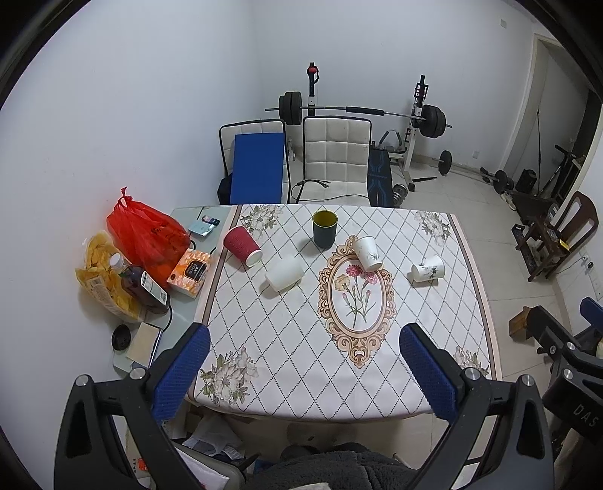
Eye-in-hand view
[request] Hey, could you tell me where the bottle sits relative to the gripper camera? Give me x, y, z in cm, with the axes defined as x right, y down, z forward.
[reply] (-43.9, 6.7, 49.4)
